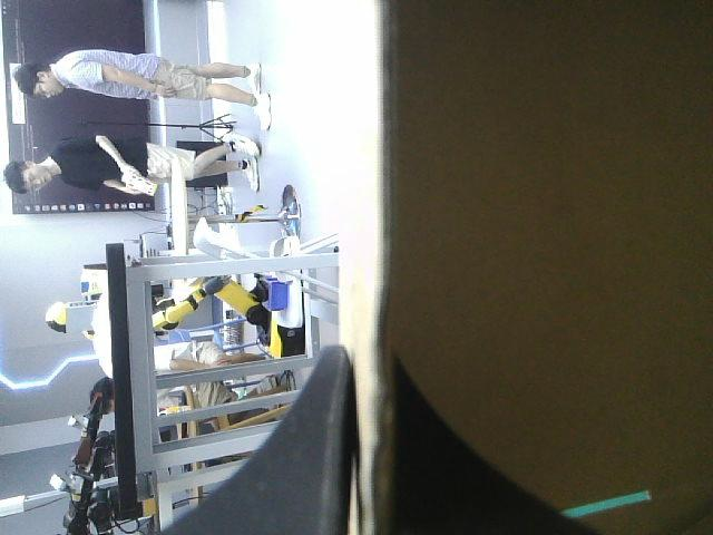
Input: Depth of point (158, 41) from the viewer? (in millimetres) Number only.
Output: 4946
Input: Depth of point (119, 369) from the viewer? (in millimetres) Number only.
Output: 1640
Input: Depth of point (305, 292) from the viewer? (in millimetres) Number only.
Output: 2394
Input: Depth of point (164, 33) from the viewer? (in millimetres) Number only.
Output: 4959
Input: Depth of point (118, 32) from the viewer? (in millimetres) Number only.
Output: 4847
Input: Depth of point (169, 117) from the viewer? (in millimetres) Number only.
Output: 5038
